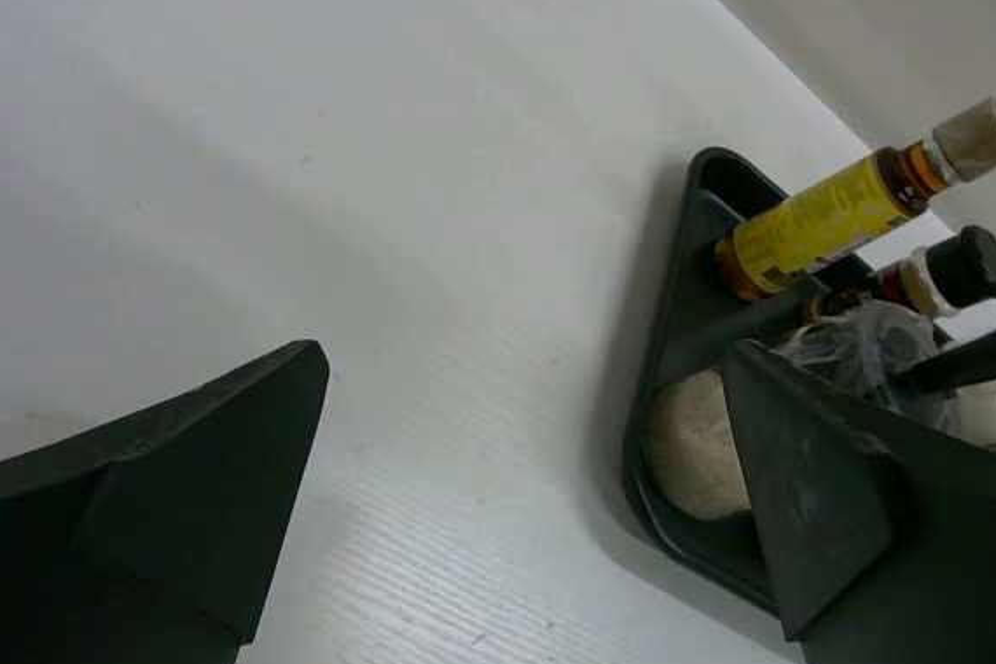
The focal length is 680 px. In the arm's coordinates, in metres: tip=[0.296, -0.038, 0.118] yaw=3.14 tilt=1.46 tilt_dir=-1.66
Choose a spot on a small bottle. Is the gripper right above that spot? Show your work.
Small bottle: at (965, 269)
Going straight down, the gripper lands at: (343, 469)
Error right in the image ≈ 0.262 m
Error up in the image ≈ 0.114 m
Image right, in the arm's axes = (cos(yaw), sin(yaw)) = (cos(3.14), sin(3.14)) = (-1.000, 0.002)
Image up, in the arm's axes = (-sin(yaw), cos(yaw)) = (-0.002, -1.000)
Move = error right × image right + error up × image up = 0.262 × (-1.000, 0.002) + 0.114 × (-0.002, -1.000) = (-0.262, -0.113) m
Goal = tip + move = (0.296, -0.038) + (-0.262, -0.113) = (0.034, -0.151) m
Length of the move = √((-0.262)² + (-0.113)²) = 0.285 m
Lined up (within 0.02 m)? 0.285 ≥ 0.02, so no
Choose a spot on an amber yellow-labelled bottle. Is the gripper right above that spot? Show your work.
Amber yellow-labelled bottle: at (883, 191)
Going straight down, the gripper lands at: (343, 469)
Error right in the image ≈ 0.193 m
Error up in the image ≈ 0.131 m
Image right, in the arm's axes = (cos(yaw), sin(yaw)) = (cos(3.14), sin(3.14)) = (-1.000, 0.002)
Image up, in the arm's axes = (-sin(yaw), cos(yaw)) = (-0.002, -1.000)
Move = error right × image right + error up × image up = 0.193 × (-1.000, 0.002) + 0.131 × (-0.002, -1.000) = (-0.193, -0.131) m
Goal = tip + move = (0.296, -0.038) + (-0.193, -0.131) = (0.103, -0.169) m
Length of the move = √((-0.193)² + (-0.131)²) = 0.233 m
Lined up (within 0.02 m)? 0.233 ≥ 0.02, so no
